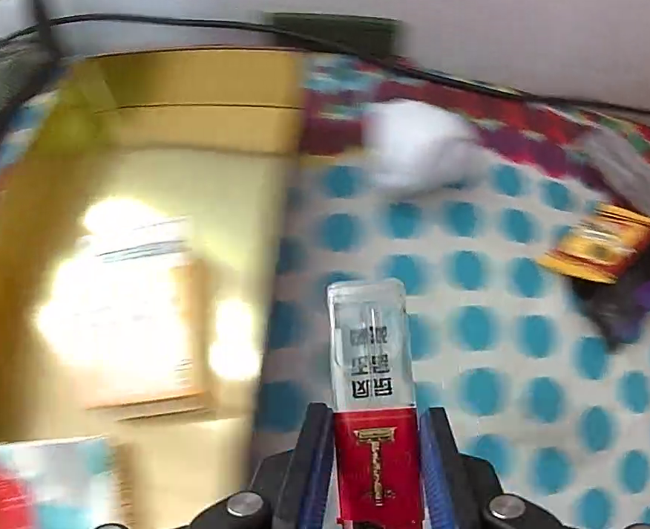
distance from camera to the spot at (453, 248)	9.3 in
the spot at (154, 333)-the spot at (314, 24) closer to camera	the spot at (154, 333)
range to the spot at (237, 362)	8.3 in
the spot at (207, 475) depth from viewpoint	7.3 in
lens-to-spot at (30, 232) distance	9.0 in
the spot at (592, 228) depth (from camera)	8.3 in
